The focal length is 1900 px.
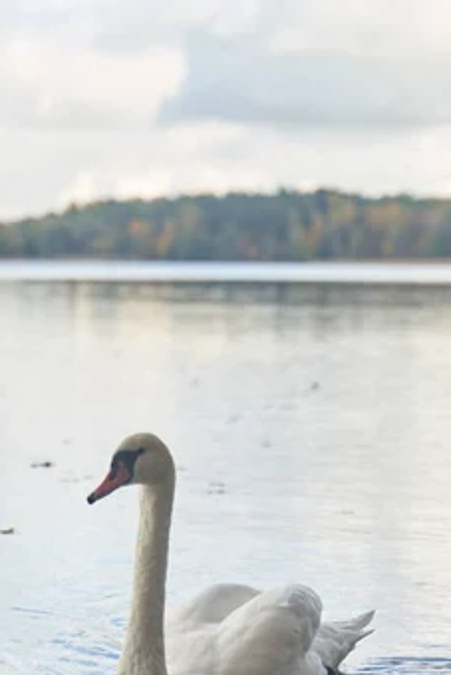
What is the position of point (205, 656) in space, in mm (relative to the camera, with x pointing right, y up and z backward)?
(-113, -1812, -10809)

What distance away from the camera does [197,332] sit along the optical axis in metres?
54.1

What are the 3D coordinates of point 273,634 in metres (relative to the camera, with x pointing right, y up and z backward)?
(0.27, -1.67, -10.69)

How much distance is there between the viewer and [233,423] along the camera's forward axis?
26.8 m

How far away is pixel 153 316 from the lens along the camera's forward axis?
68157 millimetres

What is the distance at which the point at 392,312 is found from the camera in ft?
240

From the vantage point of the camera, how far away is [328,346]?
4687cm

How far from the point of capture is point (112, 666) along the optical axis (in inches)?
458

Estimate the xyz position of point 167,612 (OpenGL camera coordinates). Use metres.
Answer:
(-0.35, -1.66, -11.51)

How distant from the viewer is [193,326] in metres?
58.5

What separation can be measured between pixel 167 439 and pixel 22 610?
38.9ft

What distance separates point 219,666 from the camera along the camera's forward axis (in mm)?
10685

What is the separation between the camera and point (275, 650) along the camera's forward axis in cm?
1067

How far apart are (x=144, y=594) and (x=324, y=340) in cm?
3962

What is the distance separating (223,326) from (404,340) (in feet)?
32.5
